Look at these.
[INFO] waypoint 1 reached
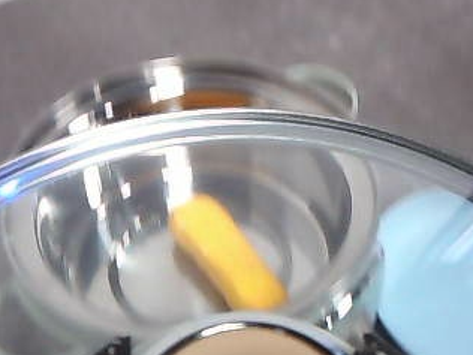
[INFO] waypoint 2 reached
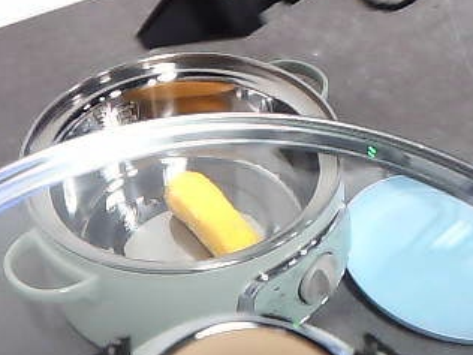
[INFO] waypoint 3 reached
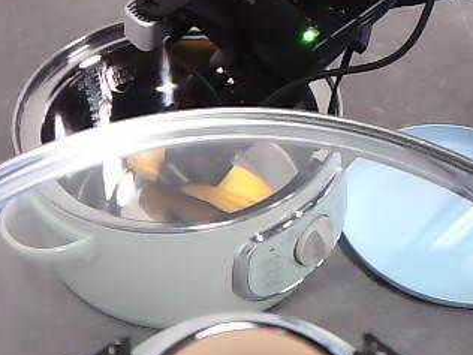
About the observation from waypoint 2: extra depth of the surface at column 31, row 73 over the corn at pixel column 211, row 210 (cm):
27.9
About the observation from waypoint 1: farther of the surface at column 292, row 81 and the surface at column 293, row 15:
surface at column 293, row 15
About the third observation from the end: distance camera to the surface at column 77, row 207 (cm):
19.0
